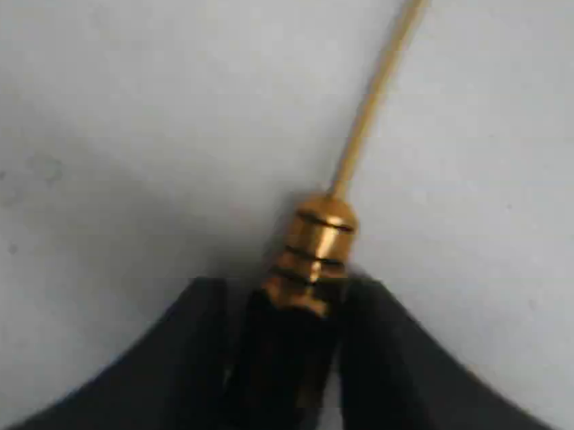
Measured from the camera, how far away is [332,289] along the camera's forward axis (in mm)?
108

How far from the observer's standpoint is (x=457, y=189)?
0.12m

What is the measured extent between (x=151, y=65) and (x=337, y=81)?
0.114ft

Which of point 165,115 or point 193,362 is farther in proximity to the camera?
point 165,115

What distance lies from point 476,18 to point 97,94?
0.07 metres

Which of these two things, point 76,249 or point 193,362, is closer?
point 193,362

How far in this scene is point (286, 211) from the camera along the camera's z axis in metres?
0.12

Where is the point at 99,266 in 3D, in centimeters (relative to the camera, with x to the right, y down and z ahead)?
(-3.5, 1.0, 11.4)

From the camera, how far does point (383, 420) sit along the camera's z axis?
8.5cm

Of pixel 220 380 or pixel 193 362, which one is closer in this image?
pixel 193 362

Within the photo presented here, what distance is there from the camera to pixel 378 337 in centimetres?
9.3

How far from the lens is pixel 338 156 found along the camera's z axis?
0.375 feet

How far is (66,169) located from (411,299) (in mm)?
70

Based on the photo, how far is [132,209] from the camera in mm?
113

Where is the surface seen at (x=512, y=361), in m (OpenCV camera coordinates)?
(0.044, 0.029, 0.121)

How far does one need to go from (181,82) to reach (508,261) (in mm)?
71

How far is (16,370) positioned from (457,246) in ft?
0.29

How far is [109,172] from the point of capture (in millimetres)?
112

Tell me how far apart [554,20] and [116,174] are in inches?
3.42

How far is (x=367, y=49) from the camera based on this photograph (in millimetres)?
113

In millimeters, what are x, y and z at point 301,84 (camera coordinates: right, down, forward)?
(3, -24, 113)
